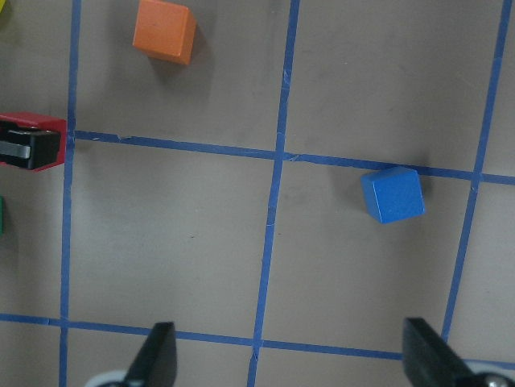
How much approach distance remains between the fingertips and the blue block at pixel 392,191? Round it.
Approximately 0.24 meters
How much approach distance remains between the fingertips and the red block at pixel 29,120? Round it.
Approximately 0.22 meters
side-to-side offset of the blue block at pixel 392,191 from fingertips
Round it.
Right: 0.13 meters
In the left-right direction, how far is the red block at pixel 29,120 from the fingers? Round it.
Left: 0.24 meters
